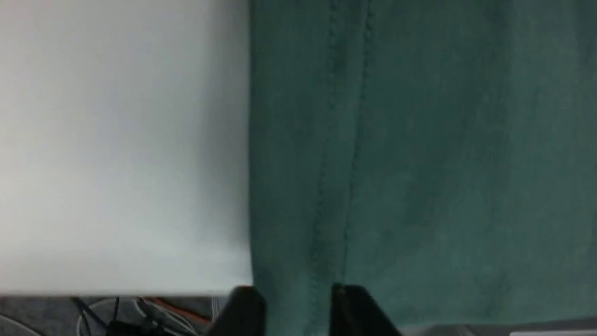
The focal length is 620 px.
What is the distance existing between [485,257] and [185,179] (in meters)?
0.07

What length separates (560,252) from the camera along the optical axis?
0.14 m

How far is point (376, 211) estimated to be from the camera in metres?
0.13

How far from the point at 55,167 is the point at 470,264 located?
0.09 metres

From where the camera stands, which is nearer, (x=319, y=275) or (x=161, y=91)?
(x=161, y=91)

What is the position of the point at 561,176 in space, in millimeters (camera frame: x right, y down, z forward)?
(58, 2, 139)

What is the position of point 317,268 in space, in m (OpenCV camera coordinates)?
(0.004, 0.022, 0.137)

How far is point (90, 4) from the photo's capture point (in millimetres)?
108

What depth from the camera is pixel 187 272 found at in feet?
0.45

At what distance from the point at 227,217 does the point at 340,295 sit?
0.03m

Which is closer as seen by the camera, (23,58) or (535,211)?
(23,58)

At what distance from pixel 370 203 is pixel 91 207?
58 millimetres

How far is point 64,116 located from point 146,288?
43 mm

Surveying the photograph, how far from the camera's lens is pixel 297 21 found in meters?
0.12

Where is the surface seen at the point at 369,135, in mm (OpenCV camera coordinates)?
(15, -7, 128)

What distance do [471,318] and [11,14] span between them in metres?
0.12

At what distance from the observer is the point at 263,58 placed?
11.7cm

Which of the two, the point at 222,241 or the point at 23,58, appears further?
the point at 222,241

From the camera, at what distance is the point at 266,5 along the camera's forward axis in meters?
0.11

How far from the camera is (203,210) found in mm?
129

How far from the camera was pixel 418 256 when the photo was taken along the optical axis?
0.14 meters
